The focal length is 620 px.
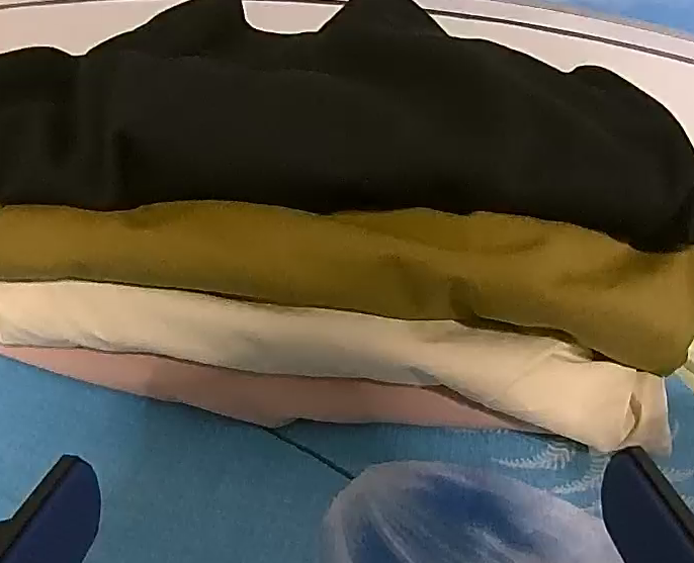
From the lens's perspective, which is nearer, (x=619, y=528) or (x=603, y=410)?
(x=619, y=528)

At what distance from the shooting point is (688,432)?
275mm

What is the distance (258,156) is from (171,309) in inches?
2.83

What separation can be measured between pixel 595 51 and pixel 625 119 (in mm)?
185

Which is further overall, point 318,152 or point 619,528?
point 318,152

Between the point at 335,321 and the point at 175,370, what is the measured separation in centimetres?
8.1

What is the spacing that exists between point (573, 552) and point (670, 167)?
161 millimetres

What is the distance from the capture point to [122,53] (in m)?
0.282

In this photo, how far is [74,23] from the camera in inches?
19.47

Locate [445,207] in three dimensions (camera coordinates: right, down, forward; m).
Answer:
(0.037, -0.028, 0.234)

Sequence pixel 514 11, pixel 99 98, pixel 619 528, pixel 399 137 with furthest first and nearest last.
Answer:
pixel 514 11 > pixel 99 98 > pixel 399 137 > pixel 619 528

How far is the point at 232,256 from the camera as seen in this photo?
23.3 cm

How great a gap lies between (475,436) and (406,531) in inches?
2.41

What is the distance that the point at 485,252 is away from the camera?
0.743 ft

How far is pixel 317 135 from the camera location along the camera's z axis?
22.8 cm

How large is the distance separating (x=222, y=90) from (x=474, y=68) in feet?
0.336

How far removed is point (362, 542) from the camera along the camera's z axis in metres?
0.227

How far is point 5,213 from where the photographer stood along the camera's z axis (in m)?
0.260

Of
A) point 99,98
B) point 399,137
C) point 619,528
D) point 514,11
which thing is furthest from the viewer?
point 514,11

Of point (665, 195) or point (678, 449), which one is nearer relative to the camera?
point (665, 195)

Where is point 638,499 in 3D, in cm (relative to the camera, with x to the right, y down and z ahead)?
(5.0, 3.7, 9.5)

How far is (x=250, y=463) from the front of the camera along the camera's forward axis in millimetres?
256

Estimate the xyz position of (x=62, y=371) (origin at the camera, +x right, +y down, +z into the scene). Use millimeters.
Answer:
(-141, 44, 285)
